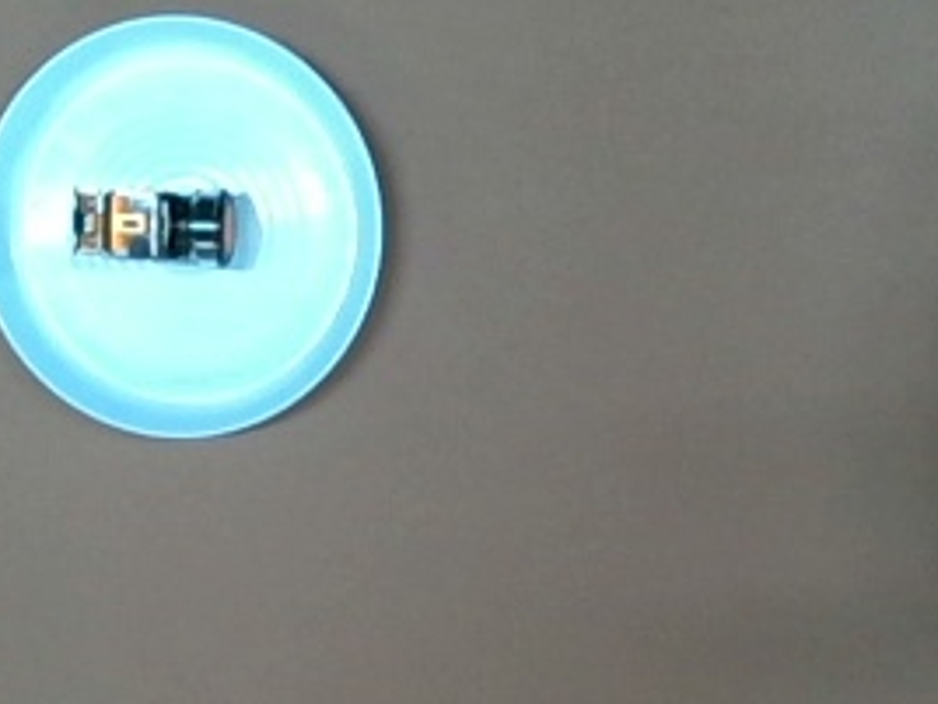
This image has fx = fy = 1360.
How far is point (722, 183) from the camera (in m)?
0.598
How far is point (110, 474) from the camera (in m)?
0.641
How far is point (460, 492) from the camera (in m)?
0.630
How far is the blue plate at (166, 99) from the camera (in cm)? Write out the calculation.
True span ≈ 18.3 cm
Opposite edges: (178, 19), (178, 436)
Apparent span = 436 − 19 = 417 px
Distance = focal length × true span ÷ apparent span = 1360 × 18.3 ÷ 417 = 59.7 cm
